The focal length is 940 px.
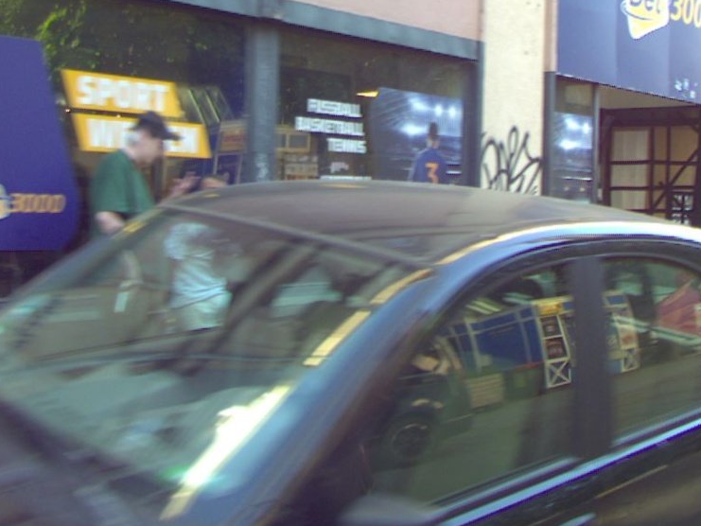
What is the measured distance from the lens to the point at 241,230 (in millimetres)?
2475

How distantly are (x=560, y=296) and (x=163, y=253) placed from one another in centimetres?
156

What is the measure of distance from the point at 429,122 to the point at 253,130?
1882mm

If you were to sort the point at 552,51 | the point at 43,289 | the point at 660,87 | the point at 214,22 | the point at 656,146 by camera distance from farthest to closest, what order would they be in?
1. the point at 656,146
2. the point at 660,87
3. the point at 552,51
4. the point at 214,22
5. the point at 43,289

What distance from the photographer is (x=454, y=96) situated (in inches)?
302

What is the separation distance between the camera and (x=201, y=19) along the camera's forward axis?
21.0ft

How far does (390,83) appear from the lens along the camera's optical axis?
8.44 meters

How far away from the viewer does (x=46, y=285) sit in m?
2.53

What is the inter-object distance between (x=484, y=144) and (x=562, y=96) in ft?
6.07

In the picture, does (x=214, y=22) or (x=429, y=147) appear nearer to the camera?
(x=214, y=22)

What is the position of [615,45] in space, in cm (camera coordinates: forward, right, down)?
(936, 256, -204)

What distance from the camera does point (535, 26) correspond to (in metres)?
8.43

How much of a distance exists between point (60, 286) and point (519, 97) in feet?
21.1

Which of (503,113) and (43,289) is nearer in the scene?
(43,289)

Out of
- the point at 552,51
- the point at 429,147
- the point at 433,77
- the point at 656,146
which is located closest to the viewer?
the point at 429,147

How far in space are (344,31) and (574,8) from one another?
3.07 metres

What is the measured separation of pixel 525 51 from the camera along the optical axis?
8352mm

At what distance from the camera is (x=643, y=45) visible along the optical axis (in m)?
9.77

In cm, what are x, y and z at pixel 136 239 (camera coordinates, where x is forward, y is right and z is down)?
(259, -60, -6)

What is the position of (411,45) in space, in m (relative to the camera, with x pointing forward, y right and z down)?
(7.22, 0.46, -1.60)

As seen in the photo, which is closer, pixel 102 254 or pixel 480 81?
pixel 102 254

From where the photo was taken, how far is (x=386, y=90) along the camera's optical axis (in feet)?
23.2

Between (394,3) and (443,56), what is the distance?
87cm
